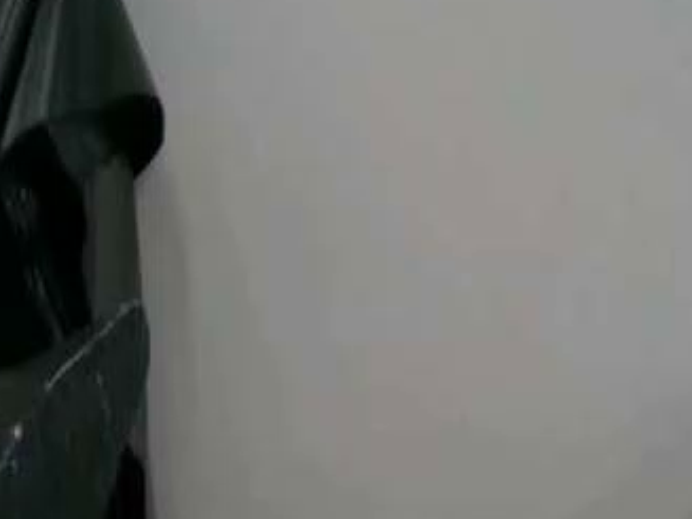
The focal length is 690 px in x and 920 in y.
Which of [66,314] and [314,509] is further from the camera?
[314,509]

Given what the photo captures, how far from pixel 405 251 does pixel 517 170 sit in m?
0.078

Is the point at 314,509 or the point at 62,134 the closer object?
the point at 62,134

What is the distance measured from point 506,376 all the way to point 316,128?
0.170 meters

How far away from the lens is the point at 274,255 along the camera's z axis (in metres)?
0.429

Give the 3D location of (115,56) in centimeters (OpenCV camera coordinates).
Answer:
(-11.5, -7.6, 34.9)

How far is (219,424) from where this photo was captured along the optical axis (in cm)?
44.4

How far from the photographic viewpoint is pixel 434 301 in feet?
1.423

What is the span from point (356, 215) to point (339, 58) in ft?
0.233

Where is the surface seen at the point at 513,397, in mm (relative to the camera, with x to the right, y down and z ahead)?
(109, 68, 443)

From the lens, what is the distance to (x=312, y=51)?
16.28 inches

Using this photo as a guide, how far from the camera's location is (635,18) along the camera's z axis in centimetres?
41.2

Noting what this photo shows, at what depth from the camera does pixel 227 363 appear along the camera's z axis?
0.438 metres

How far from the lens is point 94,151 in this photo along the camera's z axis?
0.338 meters

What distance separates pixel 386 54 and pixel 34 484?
14.00 inches

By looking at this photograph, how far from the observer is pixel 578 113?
1.374 feet

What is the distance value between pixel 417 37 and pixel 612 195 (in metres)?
0.142

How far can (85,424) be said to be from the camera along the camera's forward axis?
0.313ft

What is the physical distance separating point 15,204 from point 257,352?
16.6cm

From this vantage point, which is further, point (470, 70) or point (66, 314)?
point (470, 70)

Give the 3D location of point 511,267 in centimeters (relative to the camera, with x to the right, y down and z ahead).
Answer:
(10.4, 0.4, 43.1)
